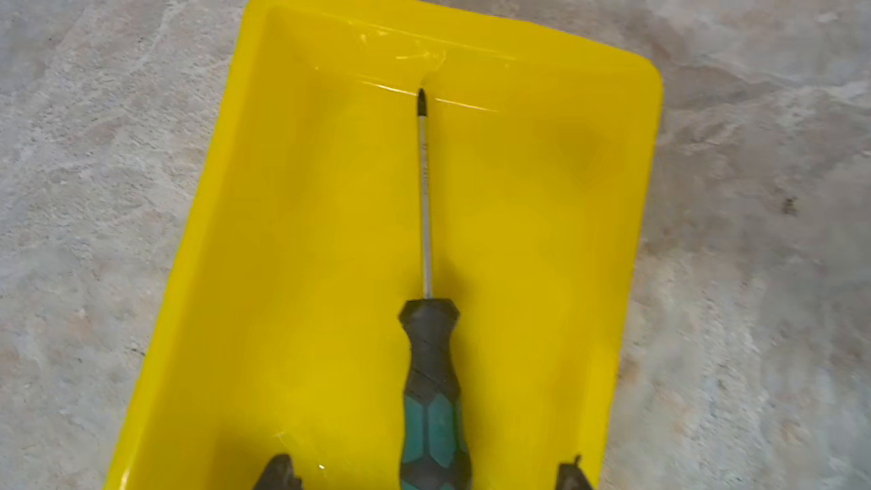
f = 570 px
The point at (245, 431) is 0.0 centimetres above the work surface.
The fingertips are 19.6 centimetres off the work surface.
